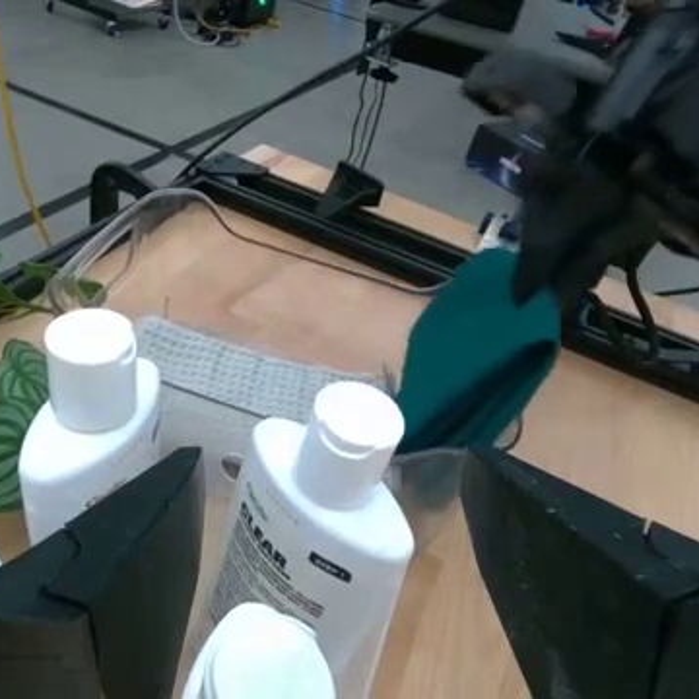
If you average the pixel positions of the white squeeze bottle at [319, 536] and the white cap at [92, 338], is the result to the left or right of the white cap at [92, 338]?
Right

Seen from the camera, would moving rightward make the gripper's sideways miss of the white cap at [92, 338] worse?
Yes

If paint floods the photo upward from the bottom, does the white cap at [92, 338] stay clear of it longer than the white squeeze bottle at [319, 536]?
Yes

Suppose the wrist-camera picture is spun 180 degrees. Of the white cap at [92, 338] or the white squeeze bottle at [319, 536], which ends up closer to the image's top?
The white squeeze bottle

